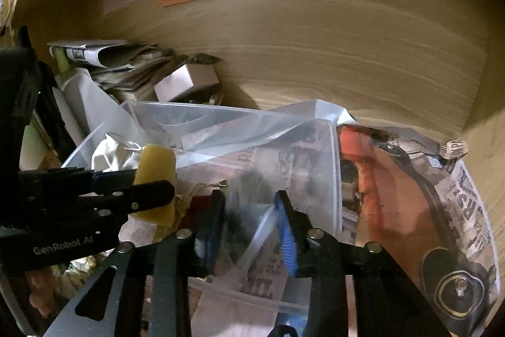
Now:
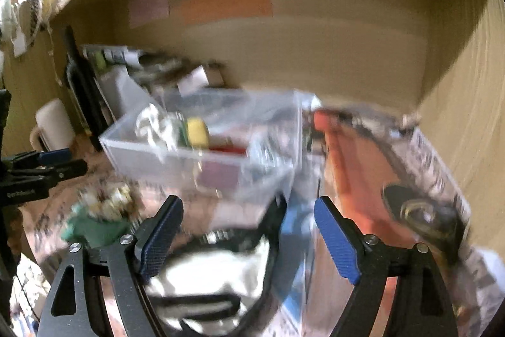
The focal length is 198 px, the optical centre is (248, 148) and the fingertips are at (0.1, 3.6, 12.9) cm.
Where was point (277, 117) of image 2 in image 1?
[292, 137]
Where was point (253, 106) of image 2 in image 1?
[258, 122]
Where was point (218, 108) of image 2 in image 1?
[208, 124]
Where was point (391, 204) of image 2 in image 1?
[427, 287]
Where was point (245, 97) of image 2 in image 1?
[246, 113]
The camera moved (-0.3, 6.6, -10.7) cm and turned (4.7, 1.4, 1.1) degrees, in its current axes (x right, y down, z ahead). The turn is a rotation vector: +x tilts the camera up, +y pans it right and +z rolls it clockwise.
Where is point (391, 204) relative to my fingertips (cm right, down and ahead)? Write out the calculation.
In image 1: (427, 287)
Lens distortion: too large to triangulate
Depth: about 19.8 cm
Right of the camera: about 18.4 cm
Down from the camera: about 7.2 cm
Offset = (right, down, depth) - fingertips = (18.4, 7.2, 19.8) - (0.1, 3.6, 12.9) = (18.3, 3.6, 6.9) cm
Between the fingers? no
